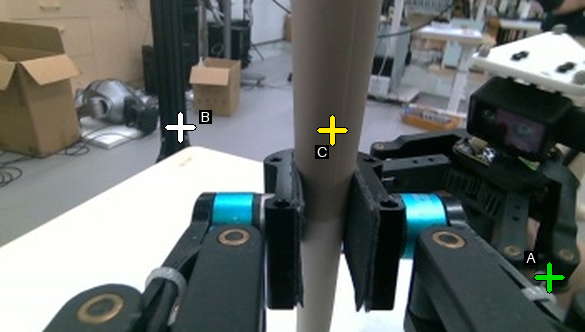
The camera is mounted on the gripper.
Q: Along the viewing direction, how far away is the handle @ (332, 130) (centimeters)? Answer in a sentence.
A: It's 8.2cm away.
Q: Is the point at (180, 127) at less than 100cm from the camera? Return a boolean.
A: False
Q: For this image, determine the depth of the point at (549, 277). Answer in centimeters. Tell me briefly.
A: 15.8cm from the camera.
